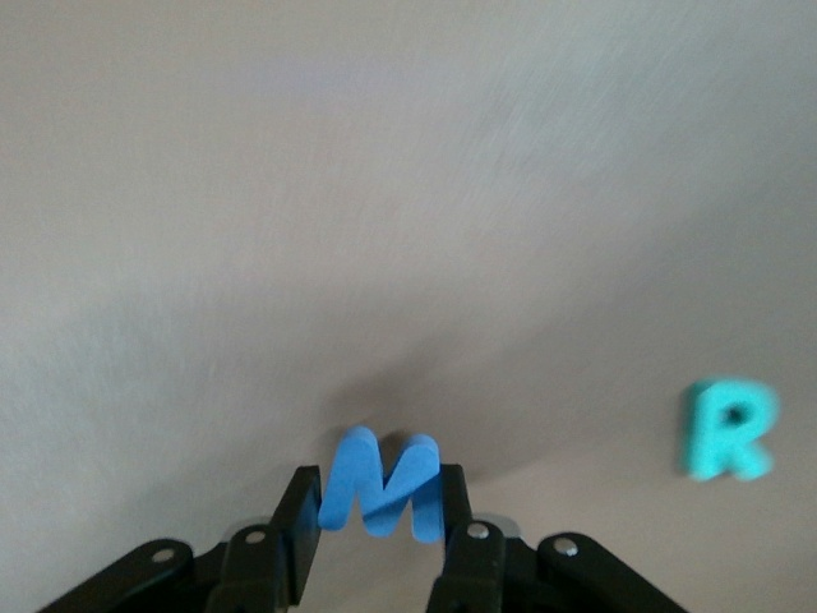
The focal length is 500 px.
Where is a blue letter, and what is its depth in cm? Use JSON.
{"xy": [733, 411], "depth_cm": 17.3}
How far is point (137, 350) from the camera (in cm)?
16.6
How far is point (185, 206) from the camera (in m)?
0.160
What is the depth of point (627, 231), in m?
0.166
